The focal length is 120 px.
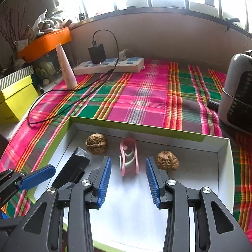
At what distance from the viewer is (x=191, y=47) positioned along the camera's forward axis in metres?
0.324

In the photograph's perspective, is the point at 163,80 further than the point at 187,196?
Yes

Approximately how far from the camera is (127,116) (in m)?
0.207

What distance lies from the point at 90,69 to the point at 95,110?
0.215 meters

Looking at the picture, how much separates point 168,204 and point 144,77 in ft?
0.960

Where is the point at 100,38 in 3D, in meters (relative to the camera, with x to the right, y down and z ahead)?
(-0.110, -0.377, 0.402)

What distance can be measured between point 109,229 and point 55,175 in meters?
0.113

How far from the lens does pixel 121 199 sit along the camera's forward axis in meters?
0.122

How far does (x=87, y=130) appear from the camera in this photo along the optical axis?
0.636ft

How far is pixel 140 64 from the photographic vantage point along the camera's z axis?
0.322m

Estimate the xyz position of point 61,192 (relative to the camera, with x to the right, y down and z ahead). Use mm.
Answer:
(-47, 48, 67)

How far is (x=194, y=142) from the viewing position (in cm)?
13.5

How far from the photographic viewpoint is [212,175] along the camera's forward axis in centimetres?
11.6

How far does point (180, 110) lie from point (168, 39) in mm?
328

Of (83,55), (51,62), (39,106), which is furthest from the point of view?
(83,55)

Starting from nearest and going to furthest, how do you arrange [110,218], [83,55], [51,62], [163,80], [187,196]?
1. [187,196]
2. [110,218]
3. [163,80]
4. [51,62]
5. [83,55]

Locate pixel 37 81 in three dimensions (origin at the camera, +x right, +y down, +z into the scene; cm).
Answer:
(-40.8, -21.1, 40.7)

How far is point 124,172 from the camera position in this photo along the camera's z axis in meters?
0.134

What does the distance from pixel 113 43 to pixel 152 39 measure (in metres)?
0.164

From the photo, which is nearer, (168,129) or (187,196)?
(187,196)

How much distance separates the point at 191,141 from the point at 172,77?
217 millimetres

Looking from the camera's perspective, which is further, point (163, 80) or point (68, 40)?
point (68, 40)

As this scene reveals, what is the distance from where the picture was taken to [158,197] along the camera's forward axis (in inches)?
2.67
